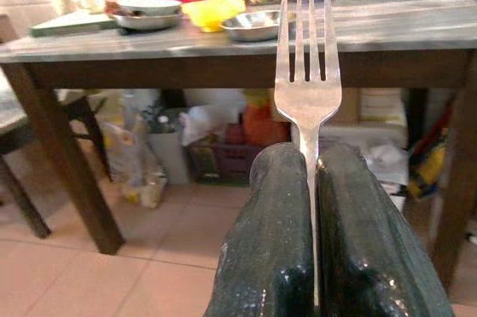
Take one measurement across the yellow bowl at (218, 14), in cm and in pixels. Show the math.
Physical span ~ 11.6 cm
Endpoints: (190, 18), (243, 11)
Span in pixels = sqrt((243 - 190)**2 + (18 - 11)**2) = 53 px
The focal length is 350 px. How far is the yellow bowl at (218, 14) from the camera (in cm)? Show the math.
Depth = focal length * physical span / span in pixels = 350 * 11.6 / 53 = 76.6 cm
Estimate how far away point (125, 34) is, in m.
0.848
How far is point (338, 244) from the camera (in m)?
0.063
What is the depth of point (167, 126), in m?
1.384
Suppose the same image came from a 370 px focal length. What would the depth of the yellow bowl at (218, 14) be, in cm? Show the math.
Depth = focal length * physical span / span in pixels = 370 * 11.6 / 53 = 81.0 cm
